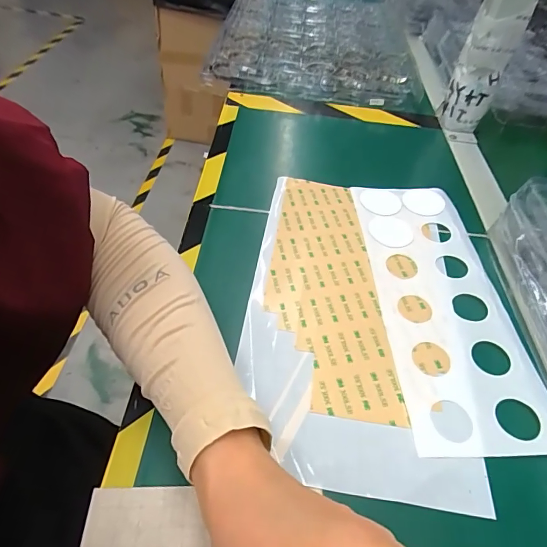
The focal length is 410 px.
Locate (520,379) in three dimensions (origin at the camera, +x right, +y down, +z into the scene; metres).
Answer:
(0.182, 0.078, 0.302)

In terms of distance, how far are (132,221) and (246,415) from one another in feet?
0.527

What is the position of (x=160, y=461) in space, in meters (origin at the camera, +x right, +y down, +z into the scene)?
(-0.065, 0.108, 0.242)

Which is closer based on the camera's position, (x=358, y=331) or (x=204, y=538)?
(x=204, y=538)

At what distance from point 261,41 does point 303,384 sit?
587mm

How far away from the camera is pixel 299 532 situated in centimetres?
15.6

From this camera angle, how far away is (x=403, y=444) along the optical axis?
0.267m

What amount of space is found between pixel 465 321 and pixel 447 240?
0.098 metres

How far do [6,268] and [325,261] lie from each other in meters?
0.242

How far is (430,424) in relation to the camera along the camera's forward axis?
27.7 cm

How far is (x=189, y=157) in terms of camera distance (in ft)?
5.859

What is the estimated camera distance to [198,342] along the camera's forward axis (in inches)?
9.59

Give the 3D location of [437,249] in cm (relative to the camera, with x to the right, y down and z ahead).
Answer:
(15.9, -2.4, 39.4)

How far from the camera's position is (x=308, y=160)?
1.953 feet

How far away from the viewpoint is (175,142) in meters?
1.829

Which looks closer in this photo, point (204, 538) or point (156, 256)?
point (204, 538)

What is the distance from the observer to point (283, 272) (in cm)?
35.6

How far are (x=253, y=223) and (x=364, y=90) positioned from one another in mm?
320

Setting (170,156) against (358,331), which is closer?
(358,331)

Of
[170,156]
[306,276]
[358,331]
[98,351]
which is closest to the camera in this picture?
[358,331]

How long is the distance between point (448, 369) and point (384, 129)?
0.380 metres

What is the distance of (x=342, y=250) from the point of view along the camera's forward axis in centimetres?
38.1

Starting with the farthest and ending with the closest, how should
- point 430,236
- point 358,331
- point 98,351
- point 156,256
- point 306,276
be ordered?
1. point 98,351
2. point 430,236
3. point 306,276
4. point 358,331
5. point 156,256
